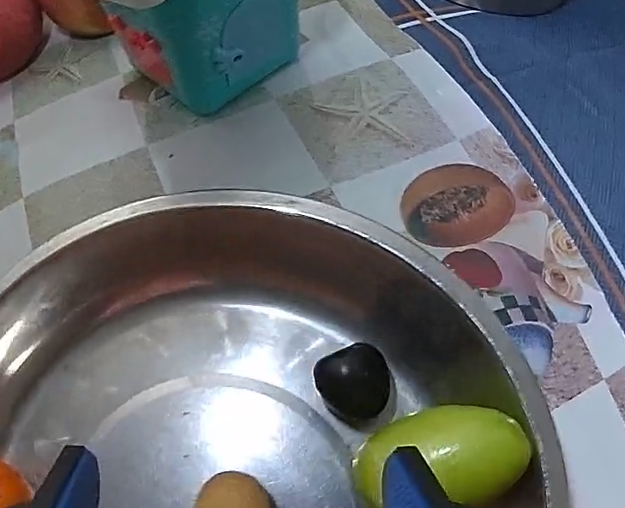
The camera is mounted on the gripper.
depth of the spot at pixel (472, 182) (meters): 0.221
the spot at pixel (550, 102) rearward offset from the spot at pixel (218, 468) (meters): 0.076
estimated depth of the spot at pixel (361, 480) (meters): 0.149
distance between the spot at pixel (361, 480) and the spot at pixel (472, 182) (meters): 0.135
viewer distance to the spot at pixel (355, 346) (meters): 0.174
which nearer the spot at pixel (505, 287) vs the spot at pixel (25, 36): spot at pixel (505, 287)
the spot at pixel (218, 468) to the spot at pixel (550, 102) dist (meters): 0.233
